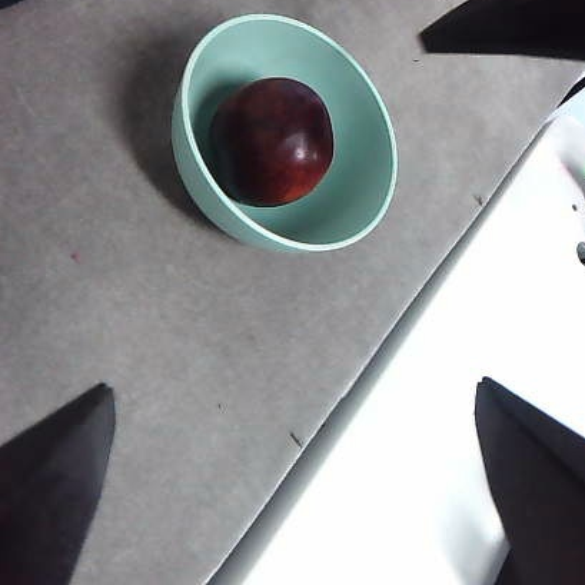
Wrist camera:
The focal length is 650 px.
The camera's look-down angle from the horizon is 56°.
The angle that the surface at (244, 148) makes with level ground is 66°.
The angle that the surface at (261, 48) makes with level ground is 78°.
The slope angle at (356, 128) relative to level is 73°.
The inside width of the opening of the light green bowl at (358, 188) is 0.118m.
